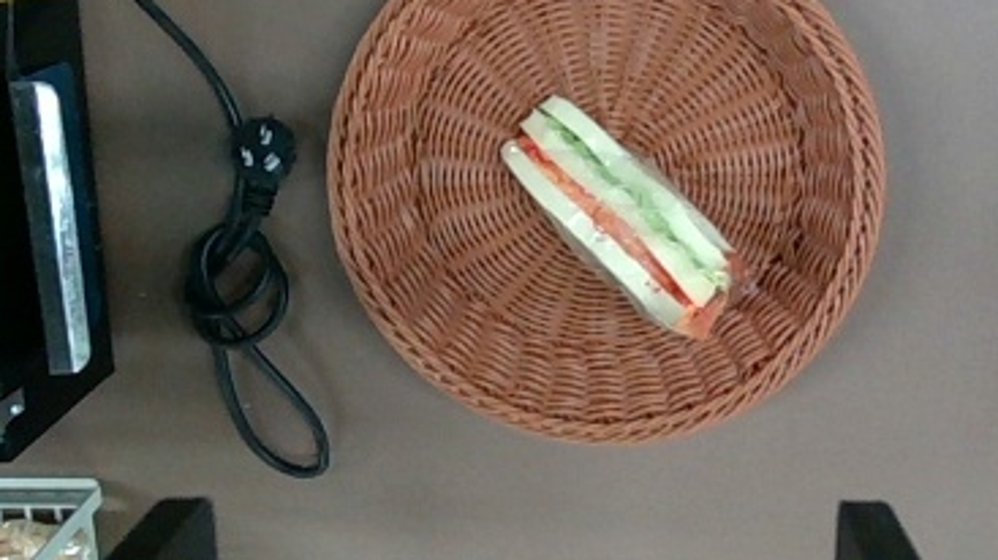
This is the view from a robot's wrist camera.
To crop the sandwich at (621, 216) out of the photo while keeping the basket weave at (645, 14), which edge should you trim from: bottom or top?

Bottom.

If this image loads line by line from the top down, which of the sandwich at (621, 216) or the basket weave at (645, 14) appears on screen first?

The basket weave.

